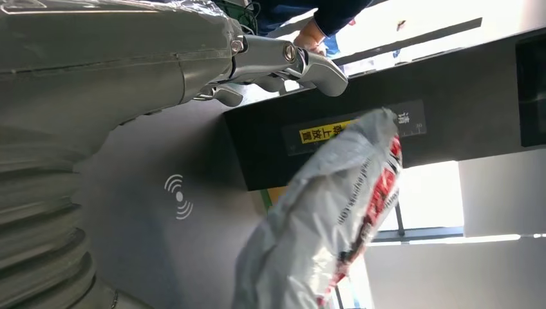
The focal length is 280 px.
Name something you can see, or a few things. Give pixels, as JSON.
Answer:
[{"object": "wrinkled package", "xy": [329, 219]}]

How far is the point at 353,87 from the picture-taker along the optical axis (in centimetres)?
38.2
